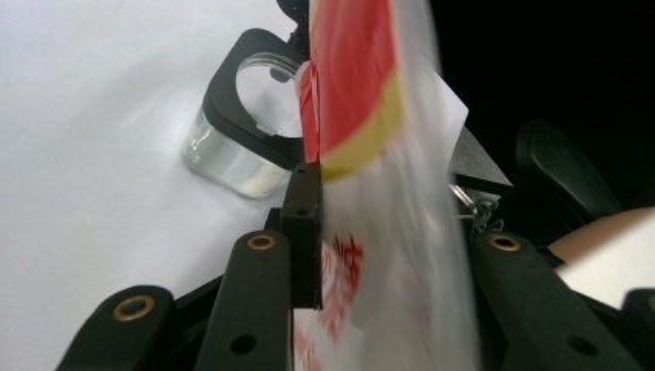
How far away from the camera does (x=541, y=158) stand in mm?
334

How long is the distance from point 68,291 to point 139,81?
14.3 centimetres

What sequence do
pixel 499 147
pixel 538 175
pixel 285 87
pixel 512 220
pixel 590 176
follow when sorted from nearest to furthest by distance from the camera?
pixel 285 87 → pixel 538 175 → pixel 590 176 → pixel 512 220 → pixel 499 147

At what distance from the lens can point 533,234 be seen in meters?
0.40

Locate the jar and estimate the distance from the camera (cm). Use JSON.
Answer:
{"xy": [232, 146], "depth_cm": 19.1}

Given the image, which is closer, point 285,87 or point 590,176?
point 285,87

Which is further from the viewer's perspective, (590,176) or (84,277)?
(590,176)

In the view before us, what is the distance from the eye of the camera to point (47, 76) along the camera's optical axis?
20.7 centimetres

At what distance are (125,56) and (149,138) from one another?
6.4 cm

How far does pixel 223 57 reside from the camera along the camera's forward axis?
0.914 feet

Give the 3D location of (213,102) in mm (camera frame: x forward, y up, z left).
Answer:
(173, 43, 59)

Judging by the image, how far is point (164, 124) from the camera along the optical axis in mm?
237

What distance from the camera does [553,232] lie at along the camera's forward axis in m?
0.37

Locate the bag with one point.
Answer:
(371, 155)

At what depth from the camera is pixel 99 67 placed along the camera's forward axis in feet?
0.74

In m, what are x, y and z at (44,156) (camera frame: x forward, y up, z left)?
(0.194, 0.017, 0.166)

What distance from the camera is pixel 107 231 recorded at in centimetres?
20.0

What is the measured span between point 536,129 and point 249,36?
312 mm

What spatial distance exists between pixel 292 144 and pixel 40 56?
0.564 ft
